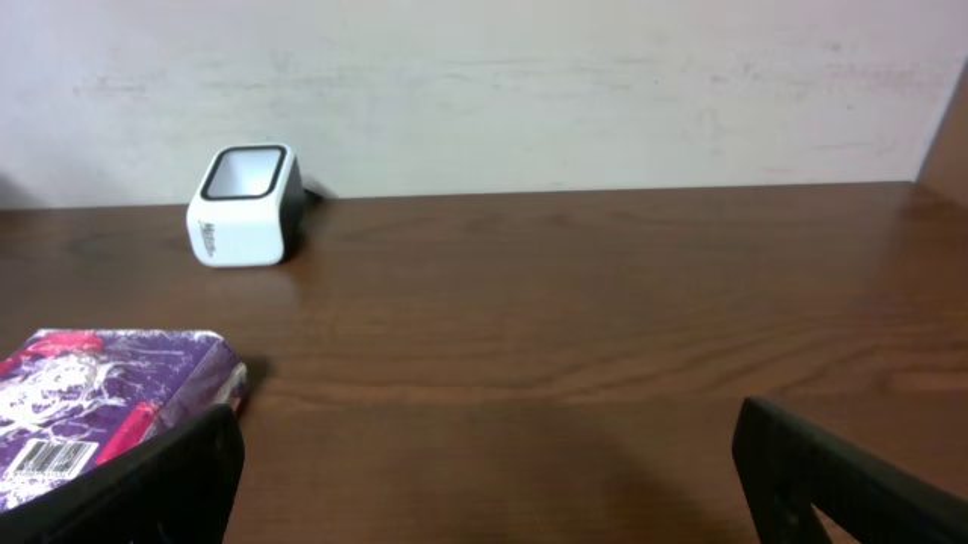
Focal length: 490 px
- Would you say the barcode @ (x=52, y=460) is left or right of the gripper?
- Left.
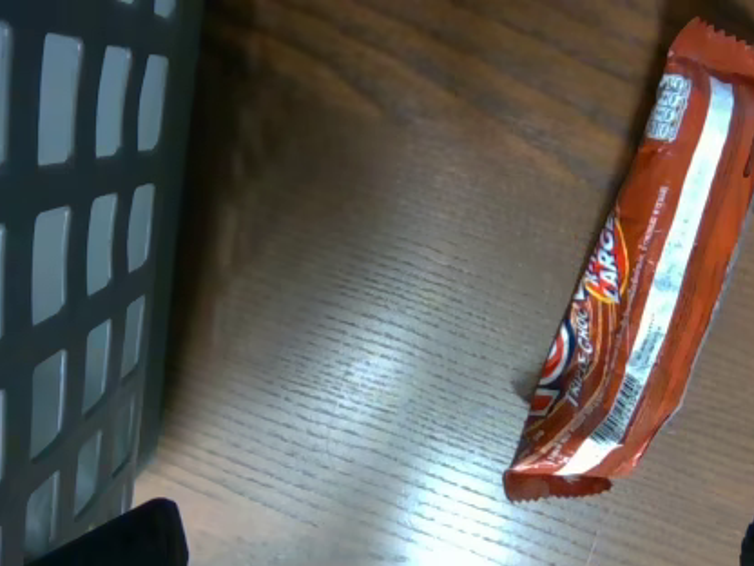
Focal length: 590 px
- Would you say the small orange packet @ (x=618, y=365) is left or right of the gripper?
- Right.
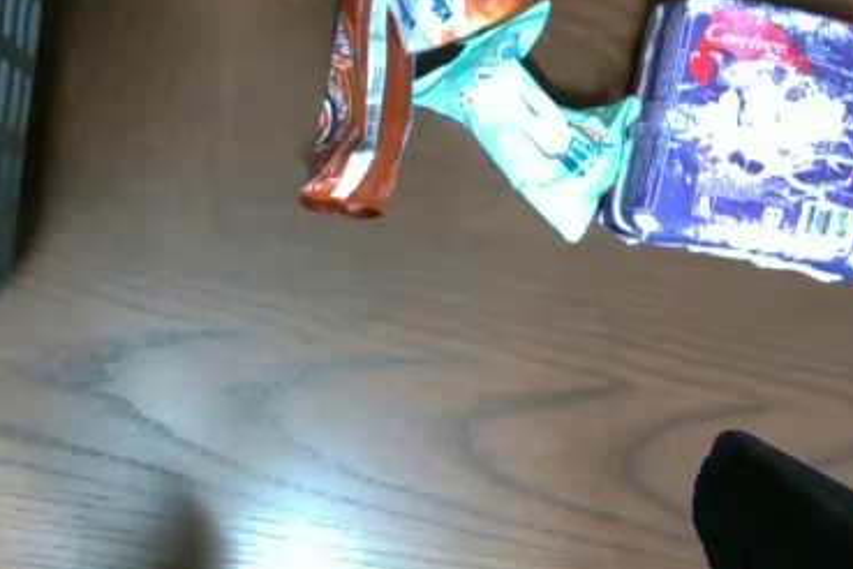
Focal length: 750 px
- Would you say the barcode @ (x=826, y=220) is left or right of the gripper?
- Right.
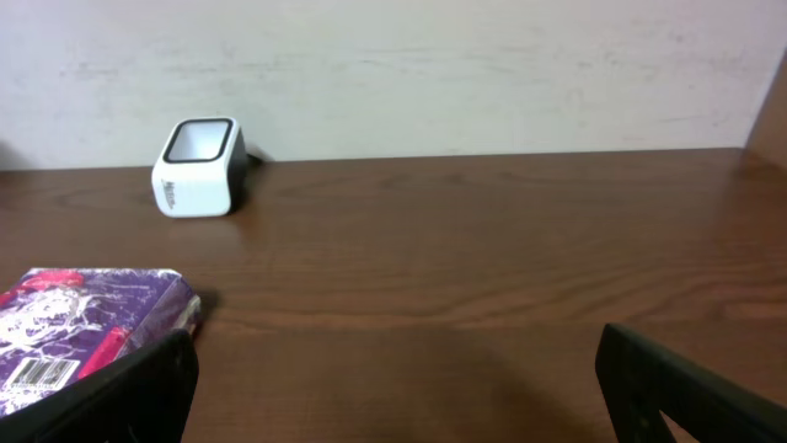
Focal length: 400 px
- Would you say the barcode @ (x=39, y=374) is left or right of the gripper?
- Left.
